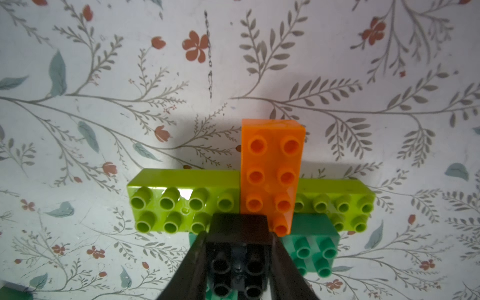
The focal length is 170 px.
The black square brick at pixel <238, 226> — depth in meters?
I'd say 0.090 m.
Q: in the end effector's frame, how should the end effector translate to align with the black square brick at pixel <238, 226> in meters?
0.001 m to the left and 0.012 m up.
